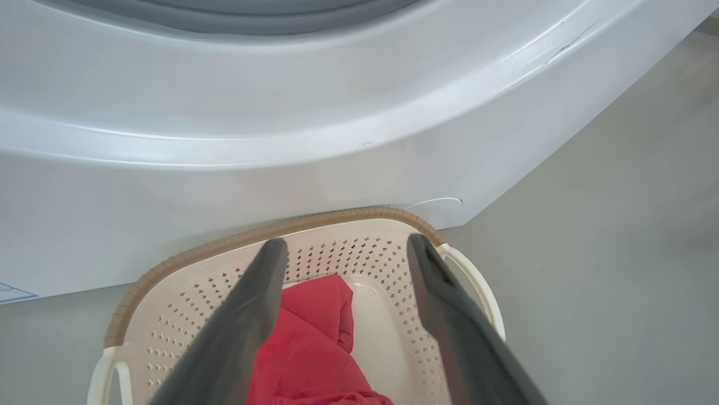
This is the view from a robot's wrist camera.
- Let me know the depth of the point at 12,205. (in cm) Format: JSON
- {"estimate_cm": 15.5}
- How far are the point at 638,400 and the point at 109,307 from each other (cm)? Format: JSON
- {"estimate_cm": 62.1}
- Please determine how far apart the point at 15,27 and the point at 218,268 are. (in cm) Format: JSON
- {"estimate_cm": 18.6}
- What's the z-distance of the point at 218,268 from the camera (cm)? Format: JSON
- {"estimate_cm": 24.5}
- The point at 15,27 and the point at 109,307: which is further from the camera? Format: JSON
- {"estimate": "point at 109,307"}
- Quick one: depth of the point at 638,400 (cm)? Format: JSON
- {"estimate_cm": 38.4}
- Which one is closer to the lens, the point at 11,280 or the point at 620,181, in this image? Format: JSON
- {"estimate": "point at 11,280"}
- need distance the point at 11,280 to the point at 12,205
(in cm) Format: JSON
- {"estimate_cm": 13.3}
